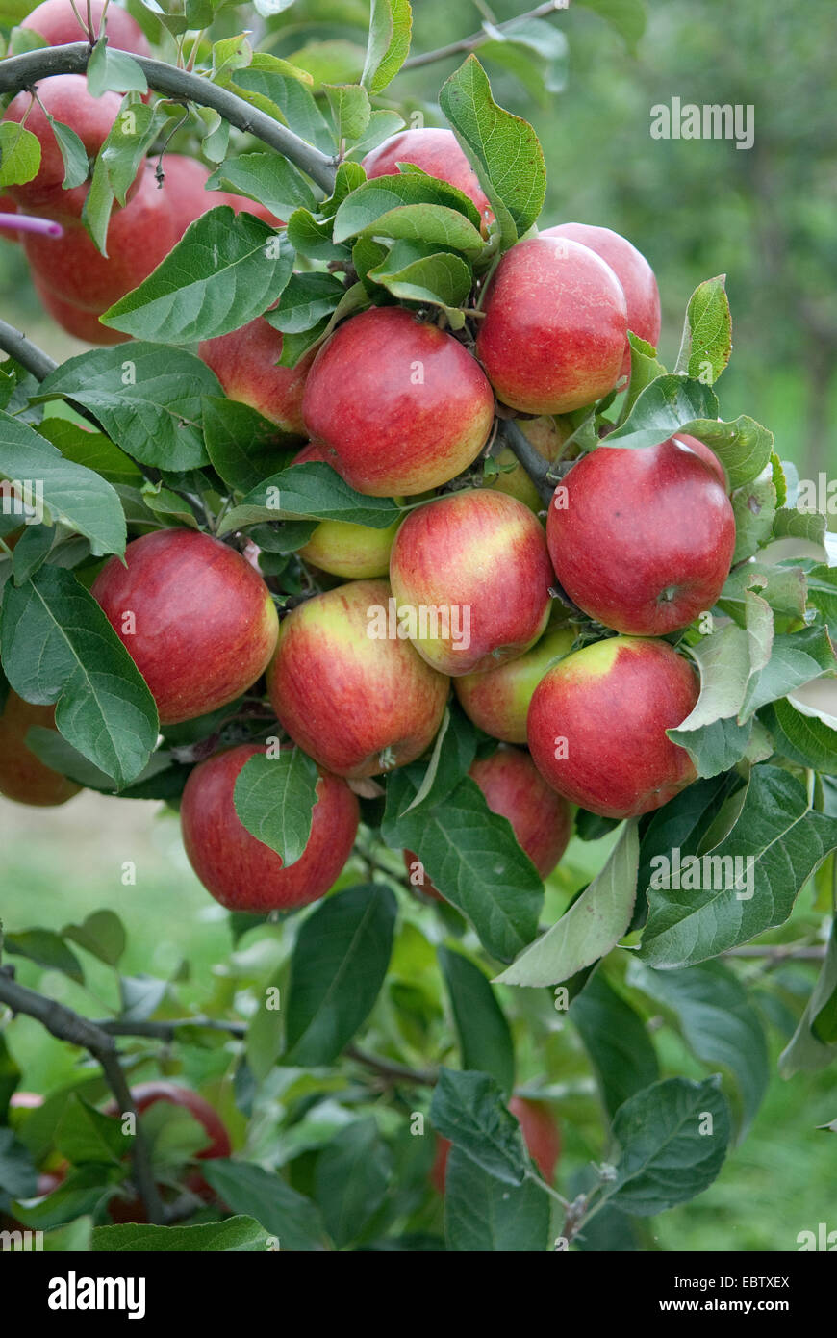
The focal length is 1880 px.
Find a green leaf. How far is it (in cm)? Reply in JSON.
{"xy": [469, 860], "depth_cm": 79.9}
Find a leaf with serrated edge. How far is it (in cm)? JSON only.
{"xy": [585, 922], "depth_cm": 76.4}
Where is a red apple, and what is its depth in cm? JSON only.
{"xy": [189, 620], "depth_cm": 74.8}
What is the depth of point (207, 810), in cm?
81.1
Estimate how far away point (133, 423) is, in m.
0.756
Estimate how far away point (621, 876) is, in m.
0.769
